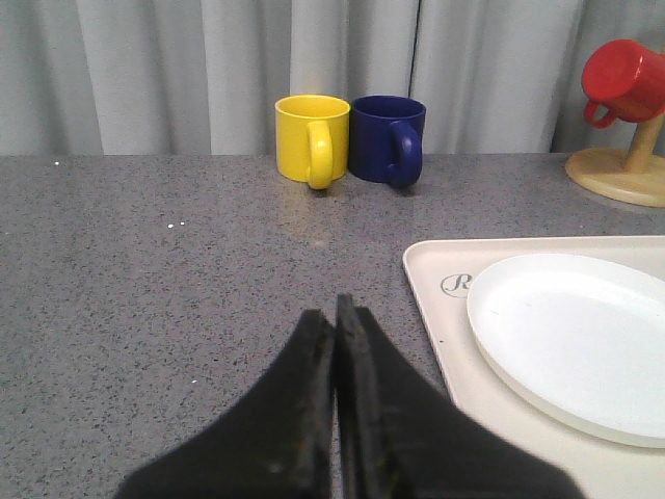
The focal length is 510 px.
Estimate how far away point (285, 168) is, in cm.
61.0
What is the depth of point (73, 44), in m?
0.62
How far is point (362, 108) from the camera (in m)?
0.64
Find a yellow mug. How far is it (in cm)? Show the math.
Position in the image: (313, 122)
Endpoints: (276, 141), (347, 141)
Span in the image = 347 - 276 = 71 px
Actual span ≈ 8.3 cm
Depth = focal length * actual span / span in the image = 510 * 8.3 / 71 = 59.6 cm
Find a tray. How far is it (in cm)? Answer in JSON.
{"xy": [610, 470], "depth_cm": 28.6}
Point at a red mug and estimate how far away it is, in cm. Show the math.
Position in the image: (624, 73)
Endpoints: (623, 40), (623, 120)
Span in the image = 120 - 40 = 80 px
Actual span ≈ 8.2 cm
Depth = focal length * actual span / span in the image = 510 * 8.2 / 80 = 52.3 cm
